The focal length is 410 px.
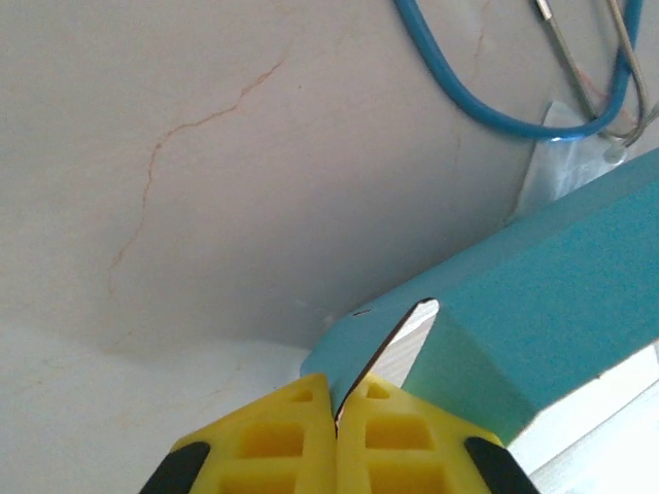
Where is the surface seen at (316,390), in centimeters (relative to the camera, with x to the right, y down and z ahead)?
(-0.3, 2.9, 8.2)

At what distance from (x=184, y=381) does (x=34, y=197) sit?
0.315 feet

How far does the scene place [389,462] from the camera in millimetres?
59

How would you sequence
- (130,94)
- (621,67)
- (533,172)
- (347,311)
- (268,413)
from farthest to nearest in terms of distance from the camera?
(621,67), (533,172), (347,311), (130,94), (268,413)

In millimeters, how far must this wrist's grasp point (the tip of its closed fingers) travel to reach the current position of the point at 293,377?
111

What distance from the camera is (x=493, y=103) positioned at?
9.33 inches

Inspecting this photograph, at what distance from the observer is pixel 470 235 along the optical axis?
0.773 feet

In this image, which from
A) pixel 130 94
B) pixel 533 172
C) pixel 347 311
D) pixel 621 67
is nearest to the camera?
pixel 130 94

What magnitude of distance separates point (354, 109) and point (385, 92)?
0.02 metres

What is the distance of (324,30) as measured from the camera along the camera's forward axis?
19.4 centimetres

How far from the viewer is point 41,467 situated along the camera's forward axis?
0.16 metres

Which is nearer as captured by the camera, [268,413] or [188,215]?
[268,413]

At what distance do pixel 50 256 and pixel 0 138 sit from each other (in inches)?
1.84

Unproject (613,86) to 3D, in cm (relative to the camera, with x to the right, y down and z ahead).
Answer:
(19.3, -10.9, 27.4)

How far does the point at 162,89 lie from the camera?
16.8cm

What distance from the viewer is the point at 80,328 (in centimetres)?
16.2

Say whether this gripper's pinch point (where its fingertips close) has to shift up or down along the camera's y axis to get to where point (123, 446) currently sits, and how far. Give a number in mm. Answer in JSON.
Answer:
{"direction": "down", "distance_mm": 50}

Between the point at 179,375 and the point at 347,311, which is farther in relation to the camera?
the point at 347,311

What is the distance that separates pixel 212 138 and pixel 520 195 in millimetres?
185

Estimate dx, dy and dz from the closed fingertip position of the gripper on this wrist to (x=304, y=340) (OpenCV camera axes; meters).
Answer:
(-0.014, 0.011, 0.106)

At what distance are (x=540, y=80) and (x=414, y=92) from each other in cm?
9.5

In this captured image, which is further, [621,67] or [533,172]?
[621,67]

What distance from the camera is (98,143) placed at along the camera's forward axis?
0.527ft

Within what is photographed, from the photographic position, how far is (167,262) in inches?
6.82

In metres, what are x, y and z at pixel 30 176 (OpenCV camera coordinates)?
(-0.114, -0.027, 0.152)

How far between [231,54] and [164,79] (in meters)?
0.03

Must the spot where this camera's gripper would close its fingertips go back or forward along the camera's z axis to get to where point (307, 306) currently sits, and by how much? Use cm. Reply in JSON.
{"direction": "forward", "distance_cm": 10.6}
